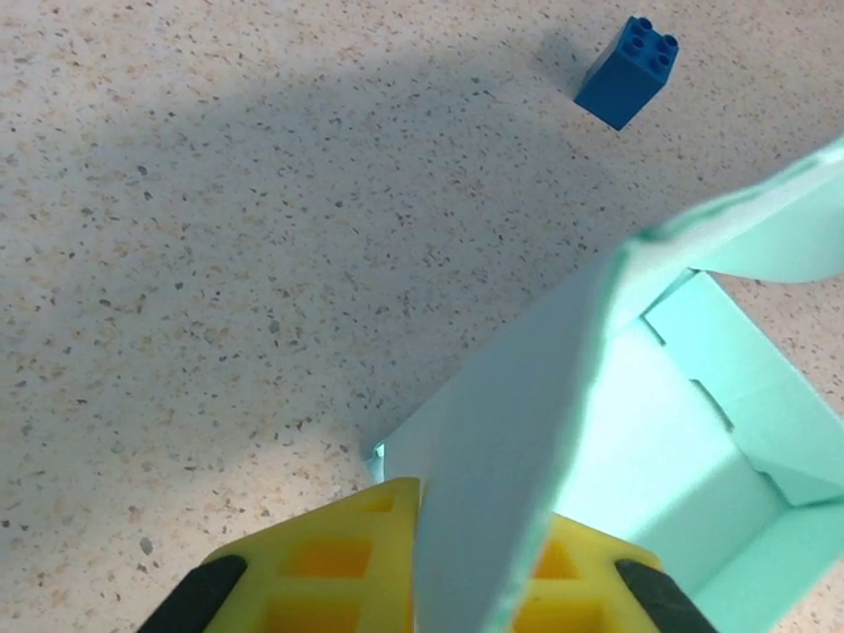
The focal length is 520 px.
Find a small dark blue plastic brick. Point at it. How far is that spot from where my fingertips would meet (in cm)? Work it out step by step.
Where the fingertips would meet: at (428, 504), depth ≈ 9.3 cm
Small dark blue plastic brick: at (631, 71), depth ≈ 25.9 cm
Forward = object depth - fingertip depth = 25.9 - 9.3 = 16.6 cm
Right of the fingertips ≈ 10.5 cm
Down from the fingertips ≈ -15.8 cm
Straight-line distance = sqrt(forward^2 + right^2 + down^2) = sqrt(16.6^2 + 10.5^2 + (-15.8)^2) = 25.2 cm
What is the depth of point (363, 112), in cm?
24.6
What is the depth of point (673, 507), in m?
0.201
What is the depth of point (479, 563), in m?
0.061
